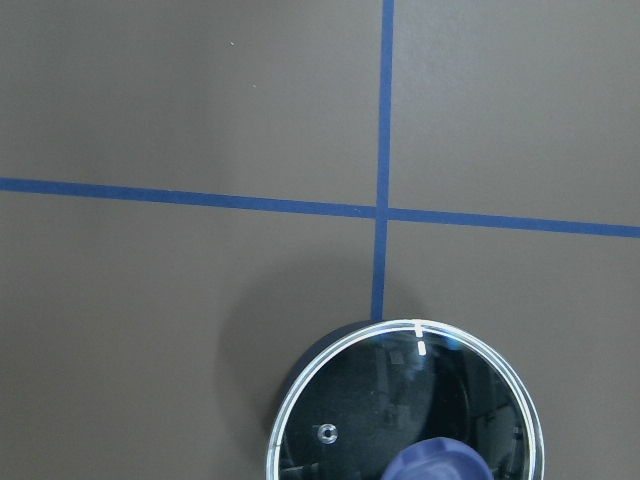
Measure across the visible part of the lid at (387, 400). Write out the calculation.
Real span ≈ 15.8 cm
Endpoints: (283, 400), (530, 400)
Span in the image = 530 - 283 = 247 px
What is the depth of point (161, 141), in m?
0.37
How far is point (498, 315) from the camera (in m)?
0.39
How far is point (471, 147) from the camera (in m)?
0.40
